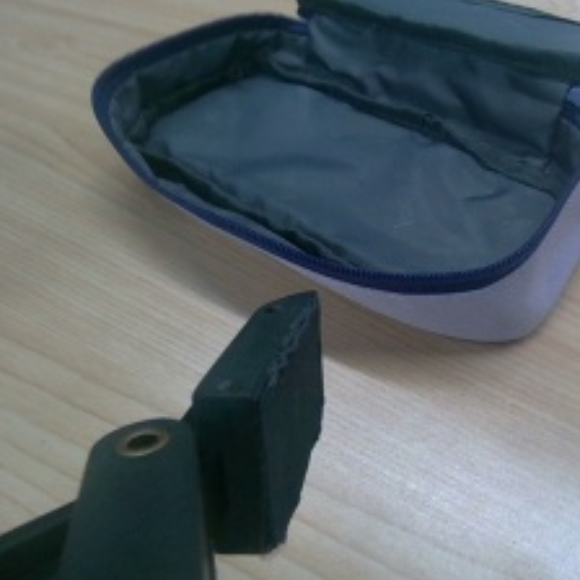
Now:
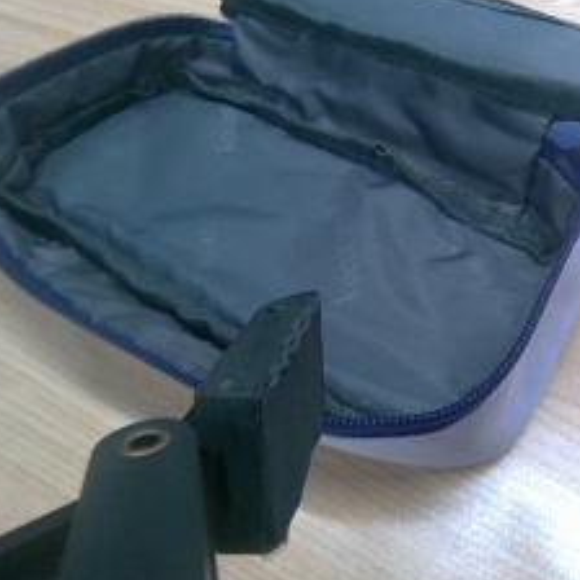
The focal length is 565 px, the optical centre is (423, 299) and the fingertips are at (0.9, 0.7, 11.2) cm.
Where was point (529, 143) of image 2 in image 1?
[552, 105]
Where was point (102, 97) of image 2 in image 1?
[203, 76]
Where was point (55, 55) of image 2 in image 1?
[173, 39]
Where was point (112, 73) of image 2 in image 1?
[212, 58]
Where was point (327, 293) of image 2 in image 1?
[386, 221]
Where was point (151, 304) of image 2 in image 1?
[251, 216]
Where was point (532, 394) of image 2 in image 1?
[553, 287]
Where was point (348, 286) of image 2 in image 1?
[404, 215]
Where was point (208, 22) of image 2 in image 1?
[289, 20]
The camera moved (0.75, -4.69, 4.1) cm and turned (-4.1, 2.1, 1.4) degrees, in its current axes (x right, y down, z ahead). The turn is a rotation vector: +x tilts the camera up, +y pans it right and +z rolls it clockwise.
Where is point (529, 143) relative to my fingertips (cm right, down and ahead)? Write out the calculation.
Match in image 1: (552, 105)
Lens distortion: small
Without the rotation = (552, 105) rotated by (4.1, -2.1, -1.4) degrees = (528, 57)
Shift in y = 57 − 143 = -86 px
Pixels from centre = 57 − 299 = -242 px
Depth = (focal length × move down − pixels from centre × move ahead) ÷ shift = (565 × (-4.69) − (-242) × 4.1) ÷ (-86) = (-2649.85 − (-992.2)) ÷ (-86) = -1657.65 ÷ (-86) = 19.3 cm
Right of the camera = (x − centre x) × depth ÷ focal length = (529 − 423) × 19.3 ÷ 565 = 3.6 cm
Down from the camera = (y − centre y) × depth ÷ focal length = (143 − 299) × 19.3 ÷ 565 = -5.3 cm
Offset = (right, down, depth) − fingertips = (3.6, -5.3, 19.3) − (0.9, 0.7, 11.2) = (2.7, -6.0, 8.1) cm
Would closing now pinch that exact spot? no
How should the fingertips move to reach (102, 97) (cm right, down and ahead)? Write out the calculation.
Match in image 1: (203, 76)
Lens distortion: small
Without the rotation = (203, 76) rotated by (4.1, -2.1, -1.4) degrees = (165, 30)
Shift in y = 30 − 97 = -67 px
Pixels from centre = 30 − 299 = -269 px
Depth = (focal length × move down − pixels from centre × move ahead) ÷ shift = (565 × (-4.69) − (-269) × 4.1) ÷ (-67) = (-2649.85 − (-1102.9)) ÷ (-67) = -1546.95 ÷ (-67) = 23.1 cm
Right of the camera ≈ -13.3 cm
Down from the camera ≈ -8.4 cm
Offset = (right, down, depth) − fingertips = (-13.3, -8.4, 23.1) − (0.9, 0.7, 11.2) = (-14.2, -9.1, 11.9) cm
Would closing now pinch that exact spot? no
